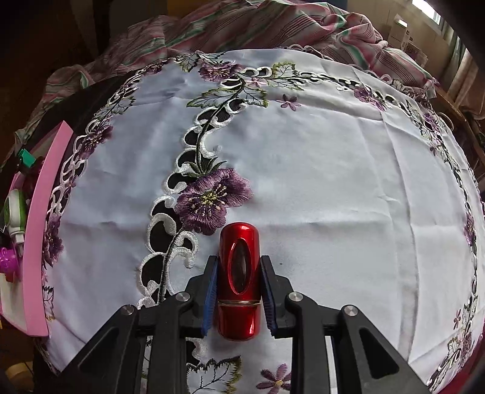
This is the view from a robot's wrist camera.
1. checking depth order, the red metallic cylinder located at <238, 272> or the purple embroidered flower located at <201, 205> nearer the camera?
The red metallic cylinder.
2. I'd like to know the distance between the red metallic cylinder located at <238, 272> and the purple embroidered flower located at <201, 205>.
6.1 cm.
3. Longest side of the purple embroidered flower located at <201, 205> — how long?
6.1 cm.
